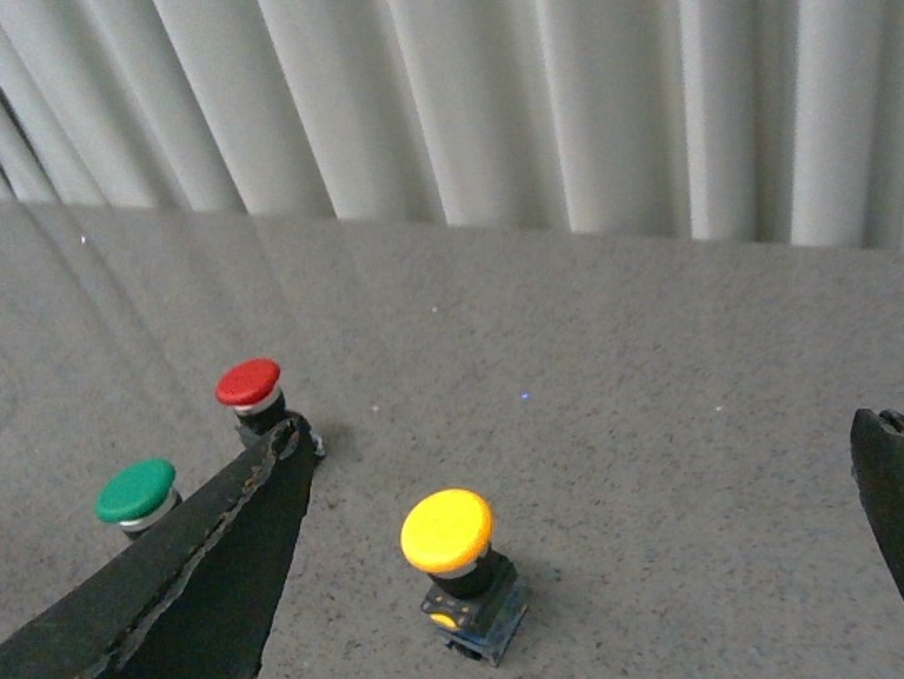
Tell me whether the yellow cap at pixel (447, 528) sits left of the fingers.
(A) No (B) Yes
B

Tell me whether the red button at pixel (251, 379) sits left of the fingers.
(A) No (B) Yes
B

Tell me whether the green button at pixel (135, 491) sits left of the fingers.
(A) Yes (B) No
A

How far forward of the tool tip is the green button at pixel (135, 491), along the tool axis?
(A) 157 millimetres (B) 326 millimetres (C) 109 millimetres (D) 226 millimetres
A

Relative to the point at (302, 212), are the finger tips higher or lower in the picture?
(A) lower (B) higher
A

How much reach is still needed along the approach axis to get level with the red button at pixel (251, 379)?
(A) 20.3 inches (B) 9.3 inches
B

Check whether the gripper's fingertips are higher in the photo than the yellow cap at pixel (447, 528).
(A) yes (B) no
A

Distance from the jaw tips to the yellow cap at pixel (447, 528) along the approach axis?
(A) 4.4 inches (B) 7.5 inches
A

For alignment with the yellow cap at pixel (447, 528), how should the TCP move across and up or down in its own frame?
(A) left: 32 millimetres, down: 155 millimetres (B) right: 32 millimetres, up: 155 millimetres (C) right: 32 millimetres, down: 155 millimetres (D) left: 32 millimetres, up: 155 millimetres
A

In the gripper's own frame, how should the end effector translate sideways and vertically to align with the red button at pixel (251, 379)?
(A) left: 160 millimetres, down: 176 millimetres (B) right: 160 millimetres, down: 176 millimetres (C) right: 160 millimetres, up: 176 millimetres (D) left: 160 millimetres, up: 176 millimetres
A

